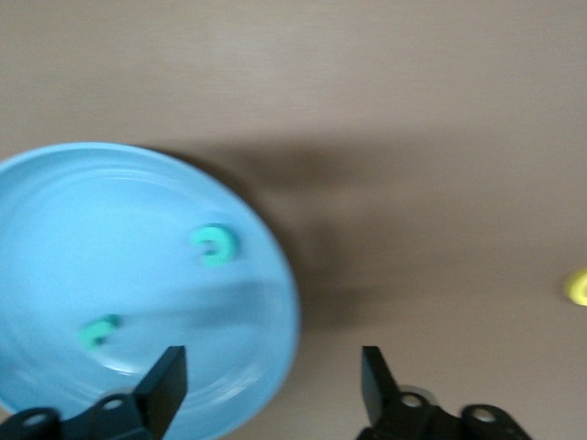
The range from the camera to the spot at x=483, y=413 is 0.099 m.
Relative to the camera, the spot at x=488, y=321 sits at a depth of 0.237 m.
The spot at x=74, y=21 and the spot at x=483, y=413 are 0.236 m apart.
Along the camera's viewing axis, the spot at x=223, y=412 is 0.227 m out.
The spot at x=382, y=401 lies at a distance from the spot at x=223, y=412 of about 0.148 m.
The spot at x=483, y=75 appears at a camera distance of 0.190 m.
